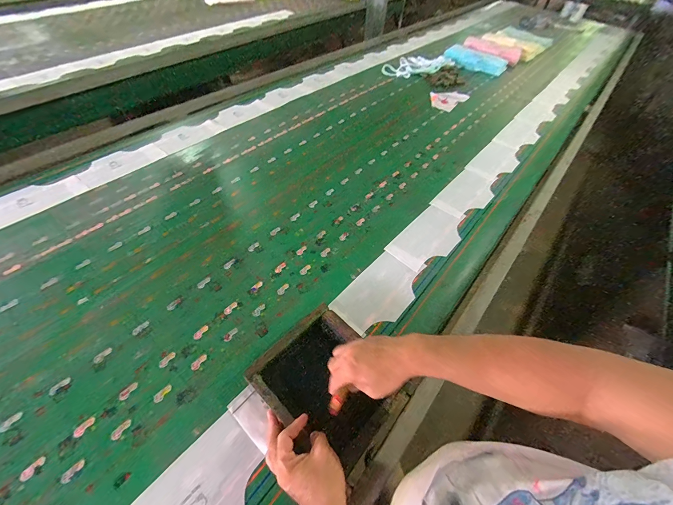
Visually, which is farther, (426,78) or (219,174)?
(426,78)

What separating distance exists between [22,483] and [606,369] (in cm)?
85.0

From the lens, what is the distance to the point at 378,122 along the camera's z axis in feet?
4.081

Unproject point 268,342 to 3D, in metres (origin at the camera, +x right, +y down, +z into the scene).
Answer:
(-0.147, 0.193, 0.638)

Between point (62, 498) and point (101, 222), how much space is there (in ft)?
2.069

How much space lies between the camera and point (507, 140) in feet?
4.154

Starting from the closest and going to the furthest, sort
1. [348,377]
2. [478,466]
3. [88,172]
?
1. [478,466]
2. [348,377]
3. [88,172]

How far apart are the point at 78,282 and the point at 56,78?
4.606ft

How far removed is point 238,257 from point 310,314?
27.2 centimetres

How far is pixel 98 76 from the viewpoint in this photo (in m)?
1.555

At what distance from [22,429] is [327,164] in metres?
0.953

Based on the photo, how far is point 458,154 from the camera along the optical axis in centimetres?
115.0

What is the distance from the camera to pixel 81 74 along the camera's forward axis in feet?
4.982

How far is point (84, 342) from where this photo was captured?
24.03 inches

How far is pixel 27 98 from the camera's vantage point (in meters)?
1.311

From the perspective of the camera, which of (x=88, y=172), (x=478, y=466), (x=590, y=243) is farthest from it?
(x=590, y=243)

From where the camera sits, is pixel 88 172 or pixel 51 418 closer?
pixel 51 418

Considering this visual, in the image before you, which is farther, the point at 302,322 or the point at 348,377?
the point at 302,322

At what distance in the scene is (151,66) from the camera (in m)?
1.651

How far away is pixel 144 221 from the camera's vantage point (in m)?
0.827

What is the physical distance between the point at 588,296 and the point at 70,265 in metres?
1.552

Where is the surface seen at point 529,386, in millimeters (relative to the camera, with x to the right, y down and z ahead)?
(250, 174, 384)

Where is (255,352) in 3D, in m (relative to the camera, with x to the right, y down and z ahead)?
(-0.169, 0.210, 0.620)
